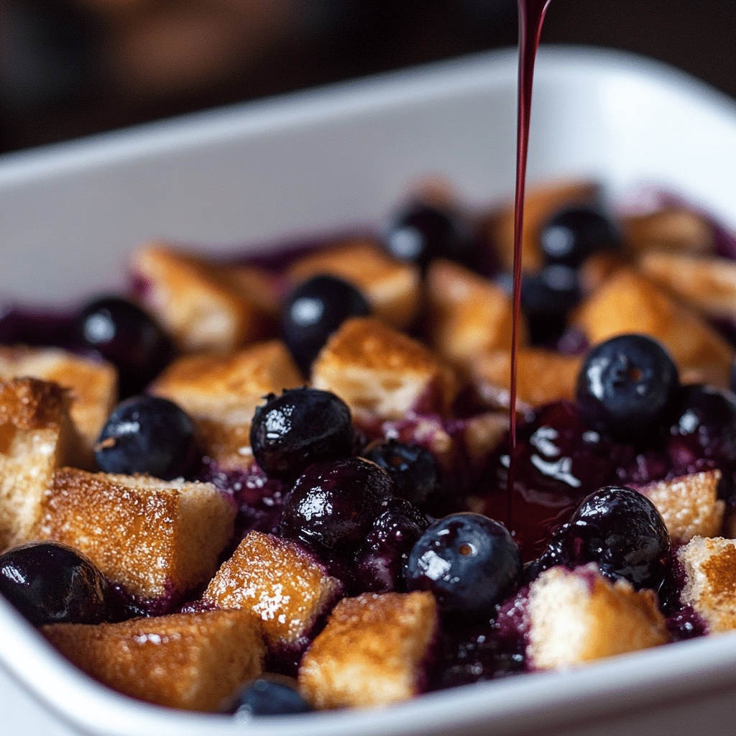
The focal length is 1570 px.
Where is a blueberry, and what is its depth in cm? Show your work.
Position in the image: (614, 539)
Edges: (553, 532), (668, 543)
Span in the image = sqrt((668 - 553)^2 + (543 - 532)^2) = 116 px
True span ≈ 1.6 cm
Distance from the camera = focal length * true span / span in the image = 1570 * 1.6 / 116 = 21.7 cm
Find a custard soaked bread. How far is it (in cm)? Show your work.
Position in the image: (140, 530)
Edges: (39, 504), (221, 551)
Span in the image = sqrt((221 - 39)^2 + (551 - 504)^2) = 188 px
True span ≈ 2.7 cm
Distance from the camera = focal length * true span / span in the image = 1570 * 2.7 / 188 = 22.5 cm
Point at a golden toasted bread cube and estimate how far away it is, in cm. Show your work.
Position in the image: (167, 655)
Edges: (52, 644), (262, 660)
Span in the image = sqrt((262 - 52)^2 + (660 - 644)^2) = 211 px
True span ≈ 2.7 cm
Distance from the camera = focal length * true span / span in the image = 1570 * 2.7 / 211 = 20.1 cm
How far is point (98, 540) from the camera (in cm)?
22.7
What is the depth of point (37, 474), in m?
0.238
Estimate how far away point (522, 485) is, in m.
0.247
